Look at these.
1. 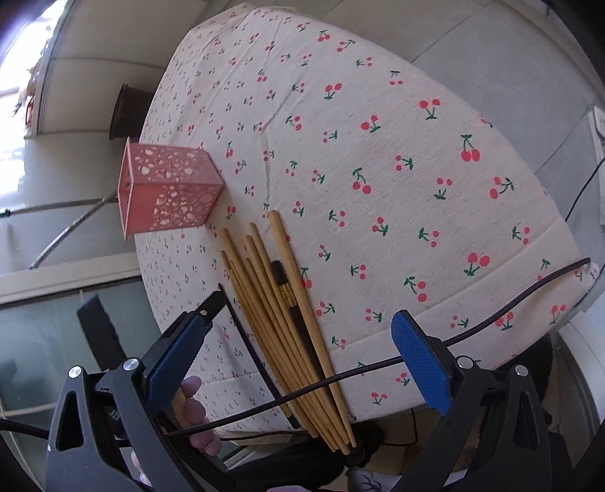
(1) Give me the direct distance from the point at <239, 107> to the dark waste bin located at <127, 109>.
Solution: Approximately 83.8 centimeters
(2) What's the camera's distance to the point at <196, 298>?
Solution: Approximately 31.1 centimeters
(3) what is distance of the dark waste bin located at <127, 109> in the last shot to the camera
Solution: Approximately 60.7 centimeters
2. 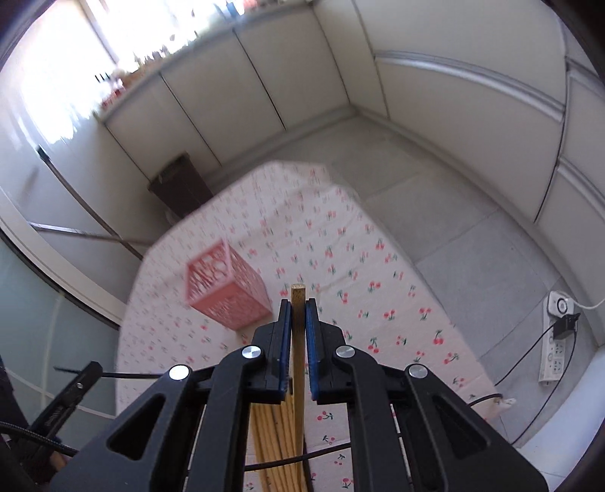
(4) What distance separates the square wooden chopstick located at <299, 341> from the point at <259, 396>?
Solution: Approximately 6.2 centimeters
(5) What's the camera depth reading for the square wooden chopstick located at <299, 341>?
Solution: Approximately 12.0 centimeters
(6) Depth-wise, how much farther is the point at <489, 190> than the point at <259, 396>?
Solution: Approximately 47.4 centimeters
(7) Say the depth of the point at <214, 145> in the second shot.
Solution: Approximately 109.6 centimeters
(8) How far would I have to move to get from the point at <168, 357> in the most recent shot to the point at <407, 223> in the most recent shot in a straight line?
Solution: Approximately 68.3 centimeters
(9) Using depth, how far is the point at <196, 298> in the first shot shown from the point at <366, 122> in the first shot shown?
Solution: Approximately 30.4 centimeters
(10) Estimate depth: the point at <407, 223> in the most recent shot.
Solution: Approximately 63.3 centimeters
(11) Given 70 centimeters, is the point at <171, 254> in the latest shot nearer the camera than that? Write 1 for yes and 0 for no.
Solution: 1
